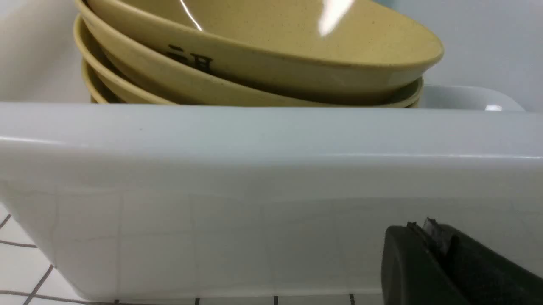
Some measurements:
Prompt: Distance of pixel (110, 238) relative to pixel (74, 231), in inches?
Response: 0.6 inches

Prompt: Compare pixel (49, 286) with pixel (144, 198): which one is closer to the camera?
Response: pixel (144, 198)

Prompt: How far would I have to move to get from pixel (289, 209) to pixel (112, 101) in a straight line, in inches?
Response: 5.1 inches

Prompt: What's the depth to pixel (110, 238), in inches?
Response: 6.5 inches

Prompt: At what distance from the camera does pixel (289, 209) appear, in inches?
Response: 6.0 inches

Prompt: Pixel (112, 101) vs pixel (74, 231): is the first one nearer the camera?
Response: no

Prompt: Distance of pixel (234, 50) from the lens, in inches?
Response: 6.2 inches

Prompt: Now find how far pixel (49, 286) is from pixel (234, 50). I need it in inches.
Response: 7.3 inches

